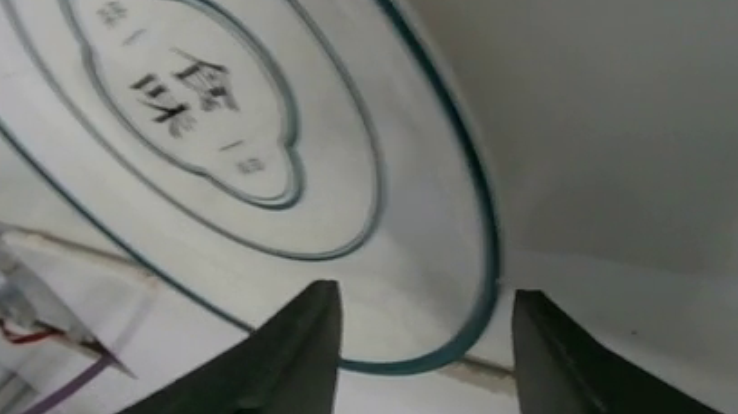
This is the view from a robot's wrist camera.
Forward gap along the gripper's pointing direction between gripper tips and the plate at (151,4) (millimetres)? Leave out the unit. -> 58
Could you work out how far sideways the hand has to go to line up with the plate (millimetres)? Leave out the unit. Count right as positive. -> -61
